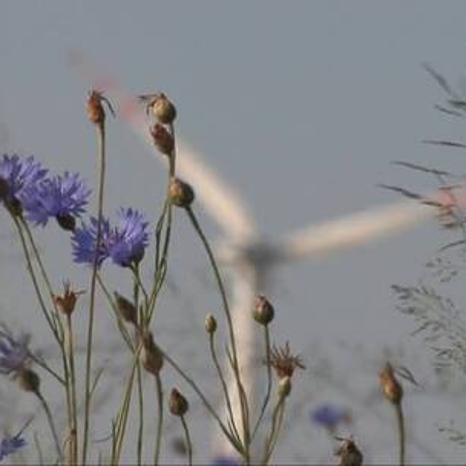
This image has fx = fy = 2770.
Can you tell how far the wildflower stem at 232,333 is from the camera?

The camera sees the wildflower stem at 232,333 at a depth of 127 cm.

